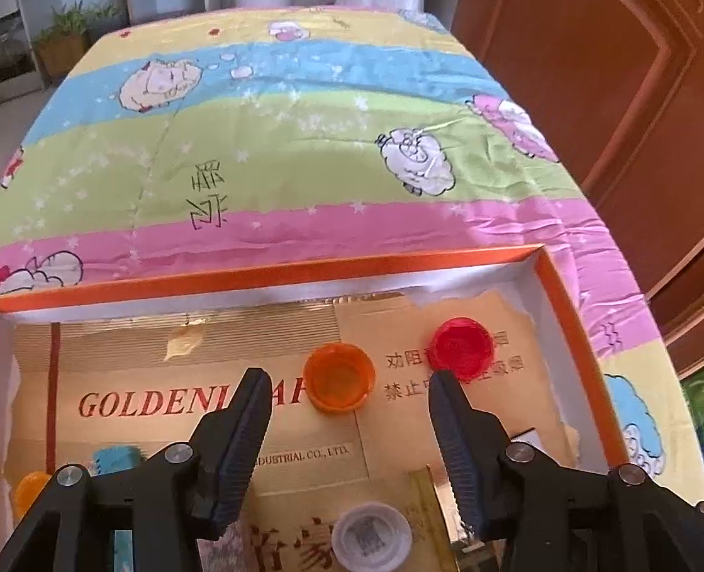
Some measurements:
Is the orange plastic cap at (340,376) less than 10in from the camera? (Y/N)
Y
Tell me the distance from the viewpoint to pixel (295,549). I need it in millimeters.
128mm
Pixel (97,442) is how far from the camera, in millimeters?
137mm
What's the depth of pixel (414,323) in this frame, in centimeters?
19.0cm
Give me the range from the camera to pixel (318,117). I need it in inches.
10.9in
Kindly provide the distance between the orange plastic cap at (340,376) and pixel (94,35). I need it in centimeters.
176.1cm
